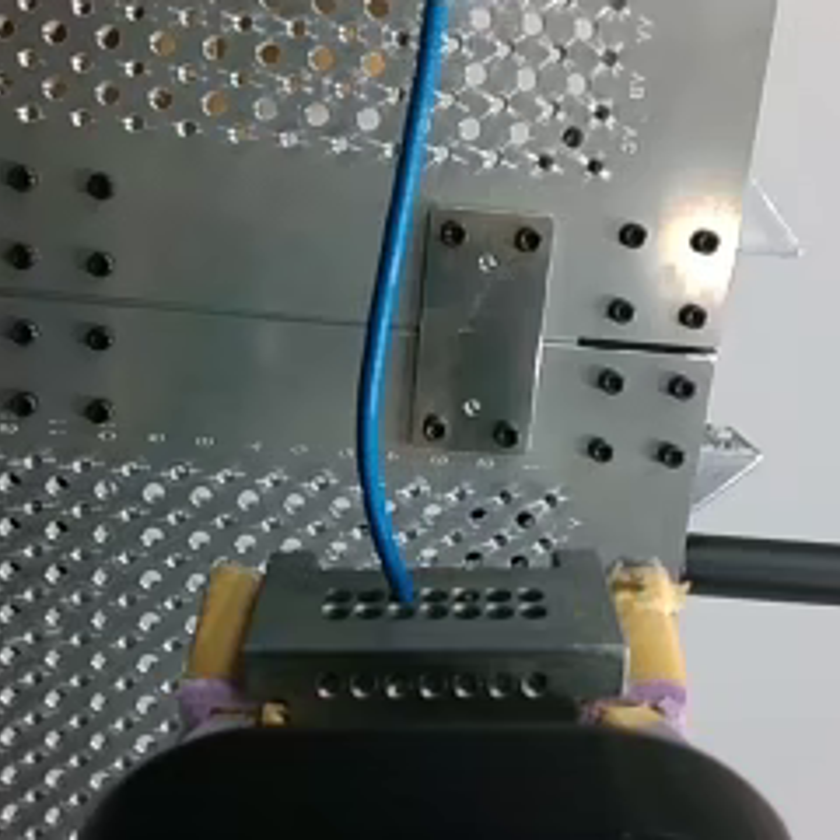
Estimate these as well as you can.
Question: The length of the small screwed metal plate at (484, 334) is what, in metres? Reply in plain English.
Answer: 0.097 metres or so.

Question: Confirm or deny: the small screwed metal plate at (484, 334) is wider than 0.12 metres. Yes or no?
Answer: No

